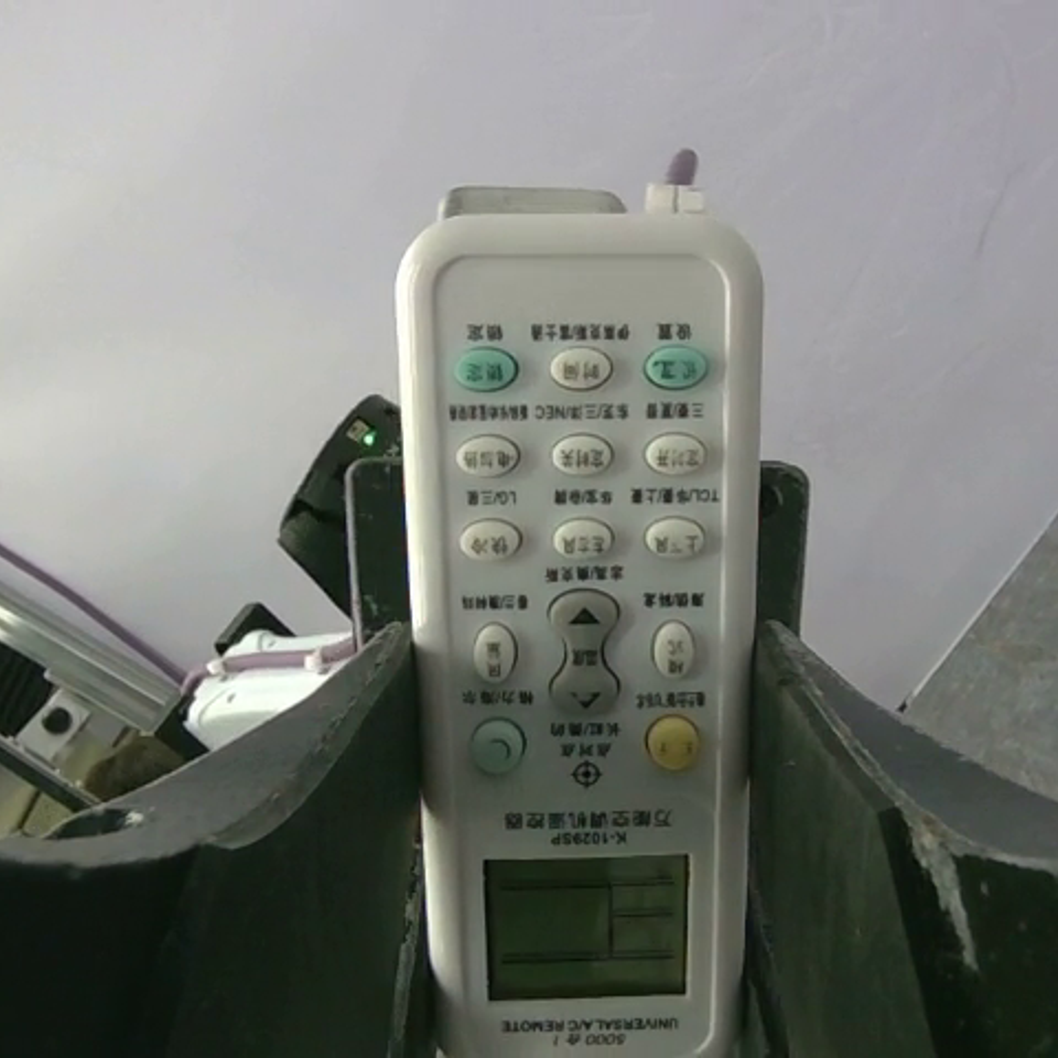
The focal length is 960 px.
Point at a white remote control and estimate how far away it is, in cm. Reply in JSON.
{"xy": [574, 314], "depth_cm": 12.3}
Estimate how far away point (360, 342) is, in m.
0.76
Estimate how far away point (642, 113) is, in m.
0.71
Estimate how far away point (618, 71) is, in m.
0.70
